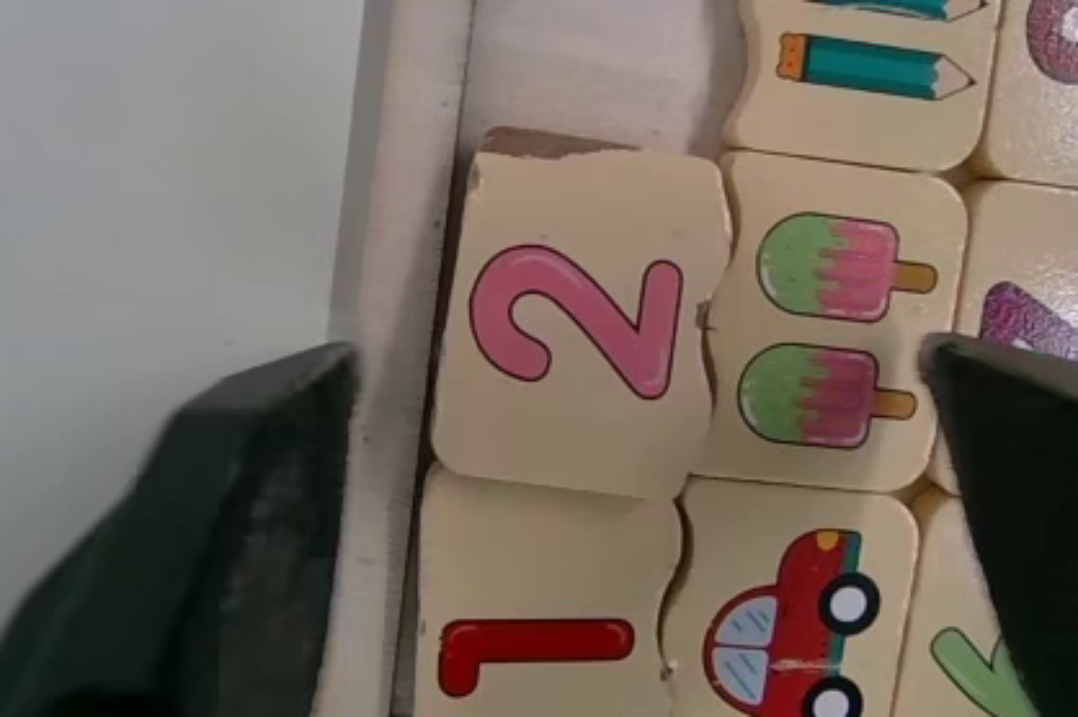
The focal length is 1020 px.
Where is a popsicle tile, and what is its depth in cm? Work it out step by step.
Location: (829, 331)
Opposite edges: (816, 484), (847, 166)
Apparent span = √((847 - 816)² + (484 - 166)²) = 320 px
Actual span ≈ 3.5 cm
Distance from the camera = focal length × actual span / apparent span = 1020 × 3.5 / 320 = 11.2 cm
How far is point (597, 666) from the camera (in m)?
0.110
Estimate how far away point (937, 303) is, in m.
0.110
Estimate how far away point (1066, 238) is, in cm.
11.1
